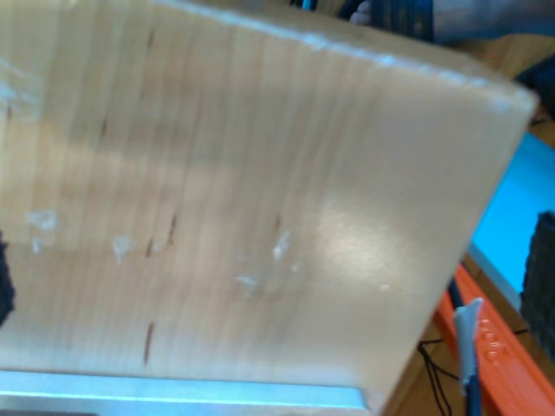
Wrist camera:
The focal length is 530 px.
1. Guess how far pixel 300,99 is from the lens. Use a full sentence.
Along the camera's viewing axis, pixel 300,99 is 11.8 cm out.
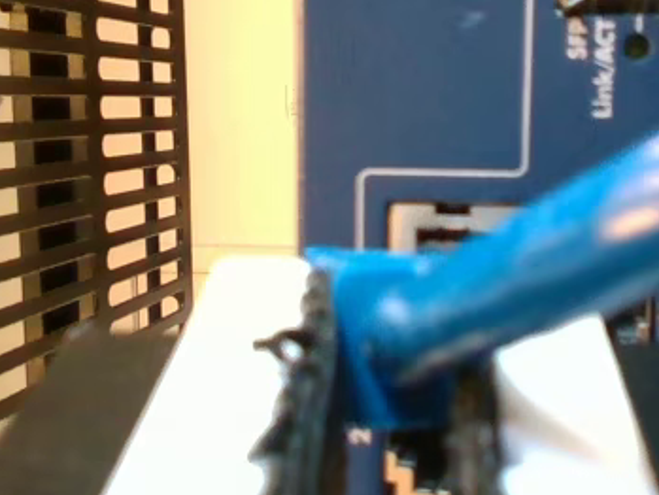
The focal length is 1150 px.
2. Guess how far pixel 131,53 is from the lens. Use a full sentence.
Along the camera's viewing axis, pixel 131,53 is 47.4 cm out.
